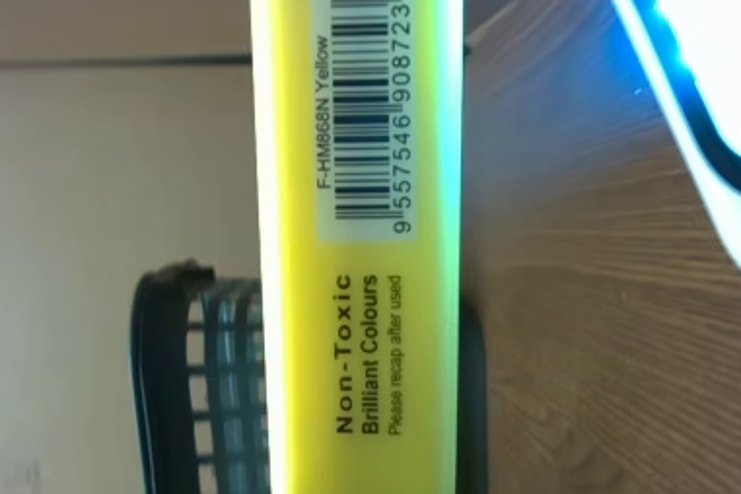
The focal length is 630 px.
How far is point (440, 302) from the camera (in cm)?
7.8
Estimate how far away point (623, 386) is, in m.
0.289
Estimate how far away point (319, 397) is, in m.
0.079
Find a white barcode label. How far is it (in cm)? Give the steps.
Position in the image: (362, 30)
Endpoints: (316, 109), (415, 109)
Apparent size = 415 - 316 = 99 px
Real size ≈ 1.2 cm
Distance = focal length × real size / apparent size = 630 × 1.2 / 99 = 7.6 cm
